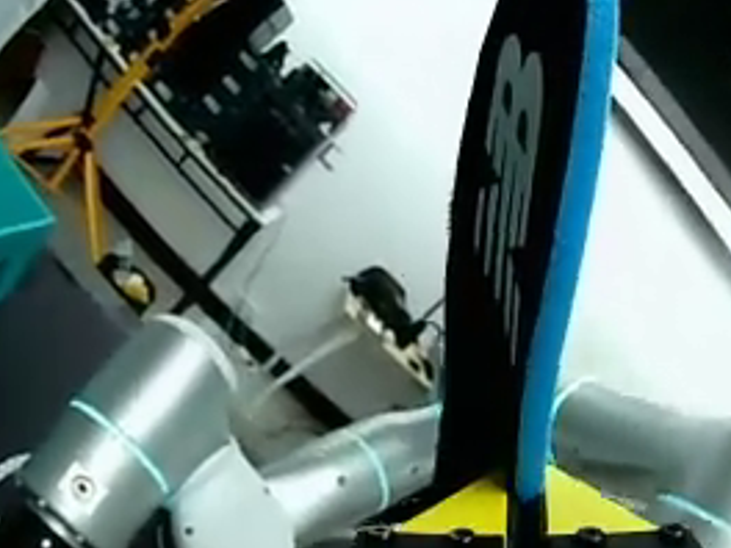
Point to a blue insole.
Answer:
(530, 178)

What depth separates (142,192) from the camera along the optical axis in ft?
10.211

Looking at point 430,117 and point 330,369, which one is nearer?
point 430,117

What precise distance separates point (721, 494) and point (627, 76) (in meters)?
2.862

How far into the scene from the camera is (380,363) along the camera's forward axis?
3196 mm

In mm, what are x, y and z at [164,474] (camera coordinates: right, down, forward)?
(-151, 140, 389)

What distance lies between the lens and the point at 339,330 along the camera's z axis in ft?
10.600

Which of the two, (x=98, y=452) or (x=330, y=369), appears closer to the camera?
(x=98, y=452)

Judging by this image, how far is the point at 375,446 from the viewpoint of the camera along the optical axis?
0.597 metres

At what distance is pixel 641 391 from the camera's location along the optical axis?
3.269 metres

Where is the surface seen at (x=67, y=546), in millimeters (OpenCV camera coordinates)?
(-217, 181, 335)

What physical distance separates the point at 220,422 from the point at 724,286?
359.6 centimetres

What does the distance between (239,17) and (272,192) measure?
819 mm

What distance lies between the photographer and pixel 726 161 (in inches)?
107.17

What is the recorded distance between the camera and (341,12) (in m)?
2.927

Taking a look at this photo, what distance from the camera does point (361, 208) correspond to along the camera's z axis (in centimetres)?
307.2

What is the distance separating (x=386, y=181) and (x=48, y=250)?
89.91 inches

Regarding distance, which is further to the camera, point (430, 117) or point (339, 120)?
point (430, 117)
